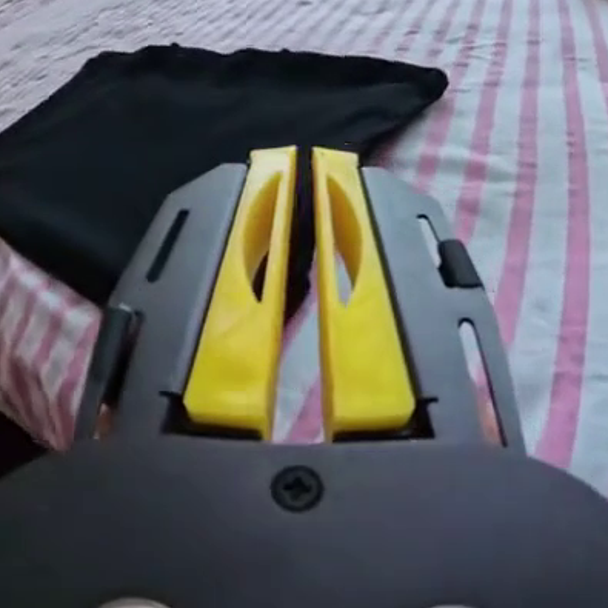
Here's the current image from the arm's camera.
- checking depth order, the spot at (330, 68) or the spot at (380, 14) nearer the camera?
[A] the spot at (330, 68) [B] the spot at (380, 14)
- [A] the spot at (330, 68)
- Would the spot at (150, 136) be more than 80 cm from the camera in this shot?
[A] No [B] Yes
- [A] No
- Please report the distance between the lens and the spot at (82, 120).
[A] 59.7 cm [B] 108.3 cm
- [A] 59.7 cm
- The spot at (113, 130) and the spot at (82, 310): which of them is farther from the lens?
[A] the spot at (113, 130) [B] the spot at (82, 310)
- [A] the spot at (113, 130)
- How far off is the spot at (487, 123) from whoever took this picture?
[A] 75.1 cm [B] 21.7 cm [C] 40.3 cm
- [C] 40.3 cm
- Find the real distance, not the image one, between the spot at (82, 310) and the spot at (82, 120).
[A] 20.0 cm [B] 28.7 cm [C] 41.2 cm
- [C] 41.2 cm
